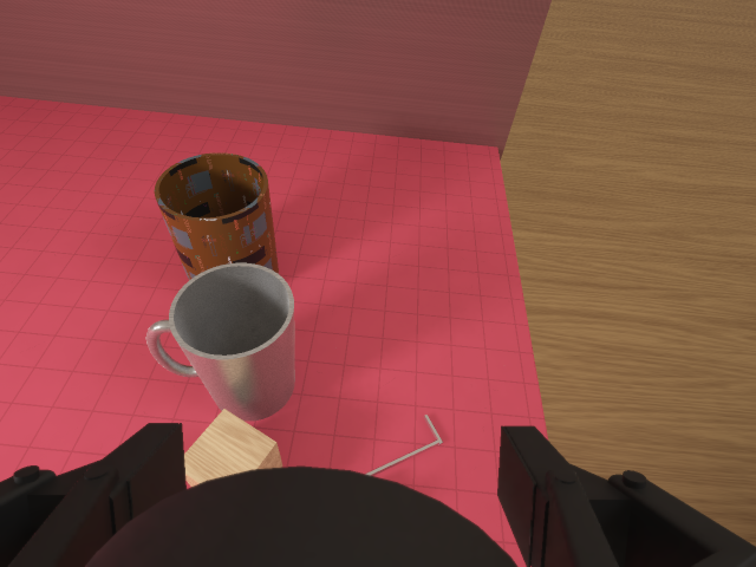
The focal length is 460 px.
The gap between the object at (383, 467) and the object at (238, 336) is 9.4 cm.
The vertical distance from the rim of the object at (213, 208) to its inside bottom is 12.1 cm.
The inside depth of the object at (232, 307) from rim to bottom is 11.6 cm.
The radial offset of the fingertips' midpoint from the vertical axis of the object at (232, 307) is 18.3 cm.
